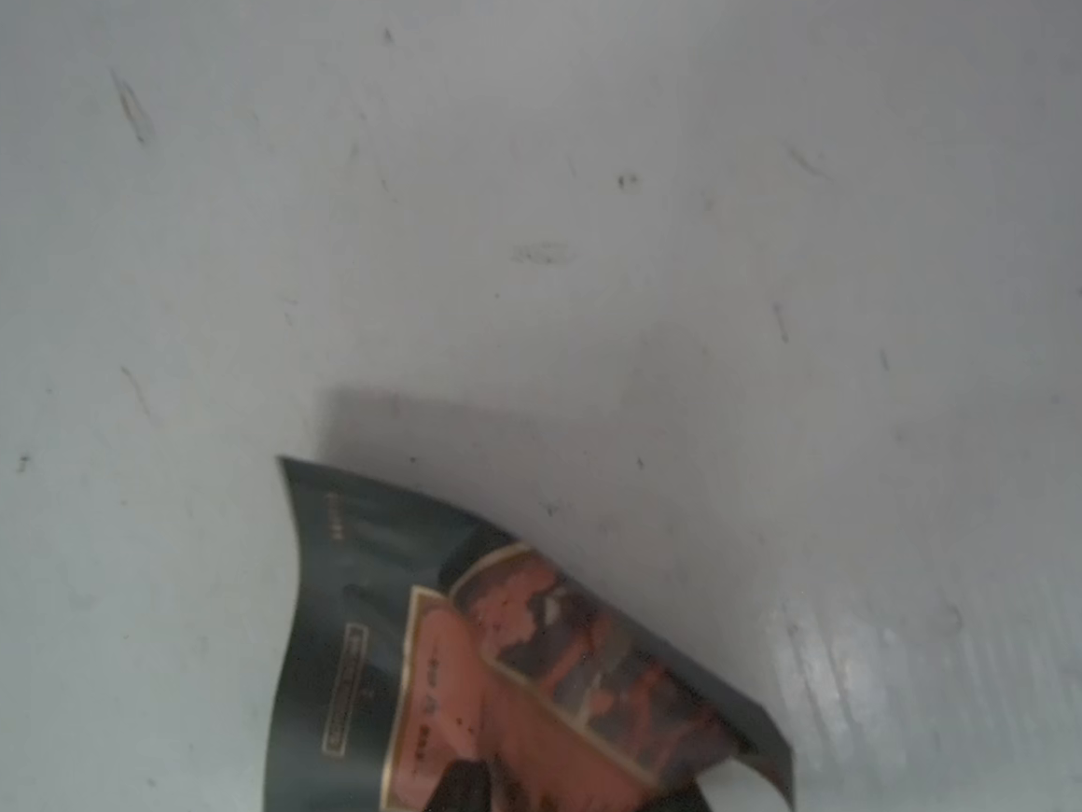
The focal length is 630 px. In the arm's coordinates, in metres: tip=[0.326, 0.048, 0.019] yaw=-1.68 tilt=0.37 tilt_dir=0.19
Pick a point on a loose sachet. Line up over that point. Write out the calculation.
Loose sachet: pixel (457, 660)
Spot straight below the gripper: (531, 773)
Error right in the picture: about -0.009 m
Error up in the picture: about 0.021 m
Picture right, in the arm's axes = (cos(yaw), sin(yaw)) = (cos(-1.68), sin(-1.68)) = (-0.109, -0.994)
Picture up, in the arm's axes = (-sin(yaw), cos(yaw)) = (0.994, -0.109)
Move = error right * picture right + error up * picture up = -0.009 * (-0.109, -0.994) + 0.021 * (0.994, -0.109) = (0.022, 0.007) m
Target = tip + move = (0.326, 0.048) + (0.022, 0.007) = (0.348, 0.055) m
Length of the move = sqrt(0.022^2 + 0.007^2) = 0.023 m
Lined up to begin with (within 0.02 m)? 0.023 >= 0.02, so no
